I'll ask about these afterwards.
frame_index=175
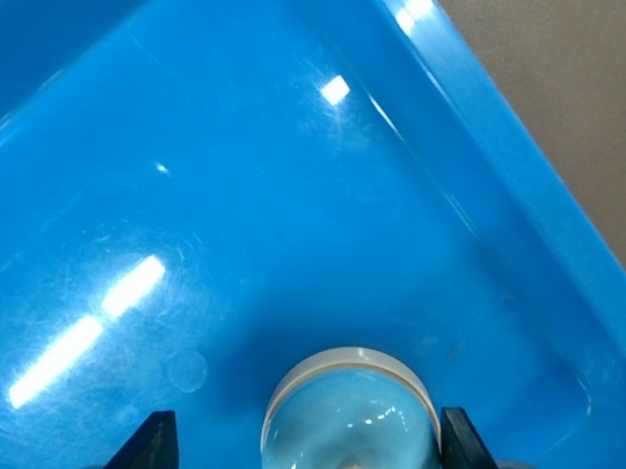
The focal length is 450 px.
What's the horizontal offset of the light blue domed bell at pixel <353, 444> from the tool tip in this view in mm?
Right by 15 millimetres.

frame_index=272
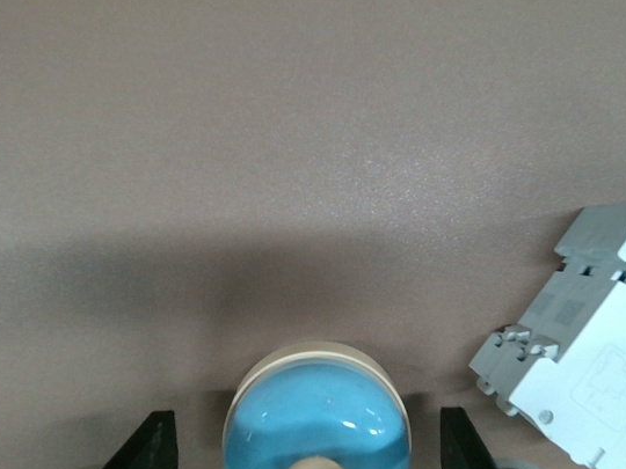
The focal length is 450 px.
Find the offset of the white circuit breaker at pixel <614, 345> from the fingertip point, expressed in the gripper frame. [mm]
Right by 90 millimetres, up by 38 millimetres, back by 33 millimetres.

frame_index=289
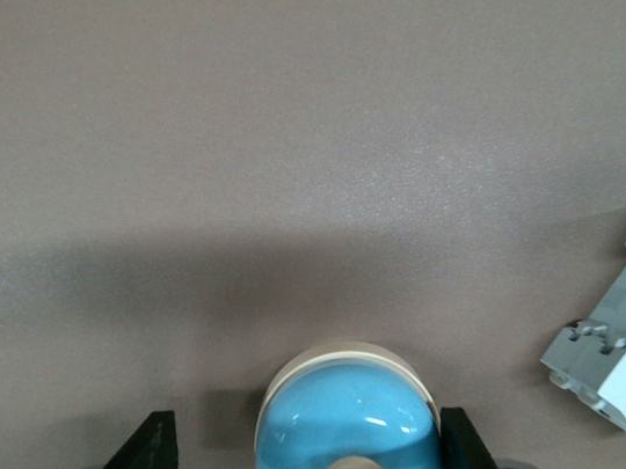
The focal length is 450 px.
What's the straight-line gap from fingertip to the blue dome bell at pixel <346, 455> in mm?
Around 43 millimetres.

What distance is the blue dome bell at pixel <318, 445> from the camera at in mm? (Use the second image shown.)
Around 124 millimetres.

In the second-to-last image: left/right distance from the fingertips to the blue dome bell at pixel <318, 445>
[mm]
Right by 5 millimetres.

